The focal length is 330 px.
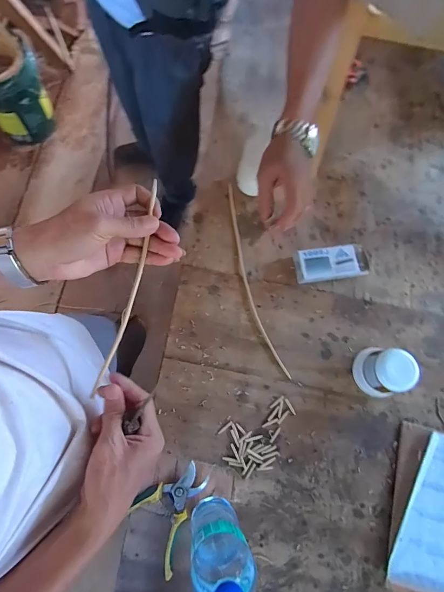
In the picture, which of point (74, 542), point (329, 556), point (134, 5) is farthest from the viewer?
point (134, 5)

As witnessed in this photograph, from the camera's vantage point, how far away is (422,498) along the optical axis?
59.2cm

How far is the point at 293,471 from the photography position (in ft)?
1.955

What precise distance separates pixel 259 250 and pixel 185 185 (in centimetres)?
80.4

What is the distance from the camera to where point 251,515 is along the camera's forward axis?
563 millimetres

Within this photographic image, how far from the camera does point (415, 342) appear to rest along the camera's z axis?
701mm

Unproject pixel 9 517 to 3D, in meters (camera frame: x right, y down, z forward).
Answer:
(-0.182, 0.190, 0.250)

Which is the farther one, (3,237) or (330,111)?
(330,111)

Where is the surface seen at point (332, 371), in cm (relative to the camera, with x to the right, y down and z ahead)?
(21.7, 15.5, 66.1)

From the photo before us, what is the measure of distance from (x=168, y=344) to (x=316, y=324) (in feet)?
1.008

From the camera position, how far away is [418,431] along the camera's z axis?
2.077 ft

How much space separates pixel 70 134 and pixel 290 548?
1.900 meters

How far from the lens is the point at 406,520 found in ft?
1.901

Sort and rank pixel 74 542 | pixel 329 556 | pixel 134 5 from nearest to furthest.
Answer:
pixel 74 542 → pixel 329 556 → pixel 134 5

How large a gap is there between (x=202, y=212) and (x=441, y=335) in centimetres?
55.9

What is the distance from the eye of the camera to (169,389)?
0.608 meters

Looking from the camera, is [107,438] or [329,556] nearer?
[107,438]

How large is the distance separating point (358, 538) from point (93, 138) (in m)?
1.906

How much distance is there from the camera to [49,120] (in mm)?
1571

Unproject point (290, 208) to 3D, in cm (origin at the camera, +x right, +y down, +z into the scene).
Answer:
(9.9, -12.7, 50.4)

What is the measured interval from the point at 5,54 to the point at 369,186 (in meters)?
1.581

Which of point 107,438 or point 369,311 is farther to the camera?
point 369,311

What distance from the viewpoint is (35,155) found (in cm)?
159.8
